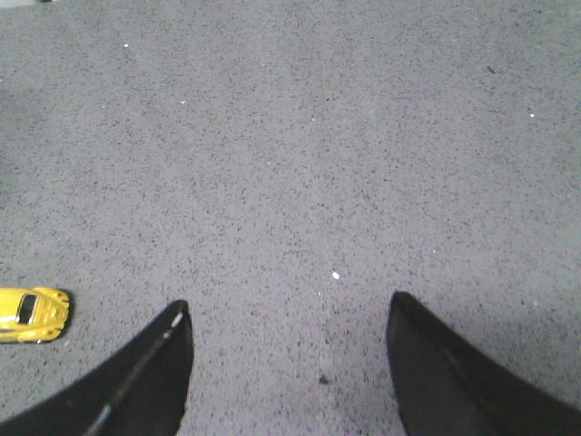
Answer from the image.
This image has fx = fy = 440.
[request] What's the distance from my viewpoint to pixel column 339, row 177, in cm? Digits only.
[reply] 40.9
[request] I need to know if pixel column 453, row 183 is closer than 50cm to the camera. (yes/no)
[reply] Yes.
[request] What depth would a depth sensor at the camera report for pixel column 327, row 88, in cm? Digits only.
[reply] 46.2
